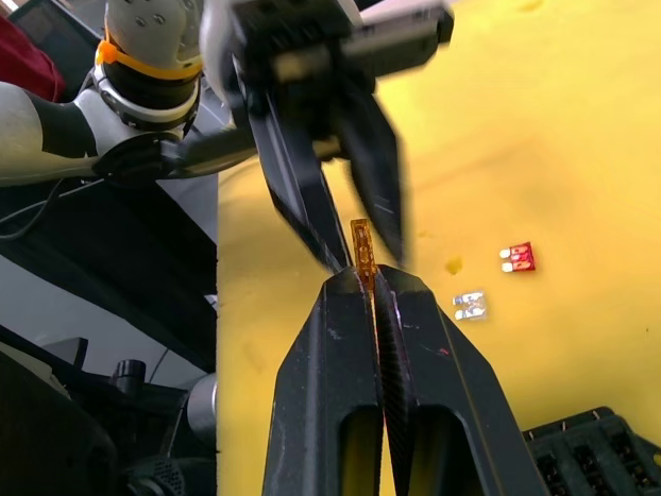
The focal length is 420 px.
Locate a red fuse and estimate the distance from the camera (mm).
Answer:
(518, 258), 250 mm

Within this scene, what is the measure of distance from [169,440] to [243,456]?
186 millimetres

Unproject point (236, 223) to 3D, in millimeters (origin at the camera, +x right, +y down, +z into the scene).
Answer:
(-86, -22, 379)

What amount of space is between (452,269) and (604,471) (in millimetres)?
132

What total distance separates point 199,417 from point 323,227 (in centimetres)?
35.7

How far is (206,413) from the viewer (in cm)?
39.9

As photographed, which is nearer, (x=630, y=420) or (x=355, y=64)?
(x=355, y=64)

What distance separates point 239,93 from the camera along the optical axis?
14.7 cm

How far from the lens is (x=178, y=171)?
16.0 cm

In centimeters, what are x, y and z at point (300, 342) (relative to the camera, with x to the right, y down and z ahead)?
(-0.5, 1.6, 7.1)

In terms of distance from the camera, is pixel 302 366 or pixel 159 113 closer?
pixel 302 366

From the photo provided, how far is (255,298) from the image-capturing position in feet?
1.048

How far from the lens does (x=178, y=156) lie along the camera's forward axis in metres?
0.156

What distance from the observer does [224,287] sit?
1.113 feet

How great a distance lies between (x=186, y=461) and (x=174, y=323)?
0.590 metres

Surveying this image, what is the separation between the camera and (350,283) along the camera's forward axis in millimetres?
85

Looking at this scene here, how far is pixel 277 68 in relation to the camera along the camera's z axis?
0.132m

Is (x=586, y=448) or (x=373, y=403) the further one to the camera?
(x=586, y=448)
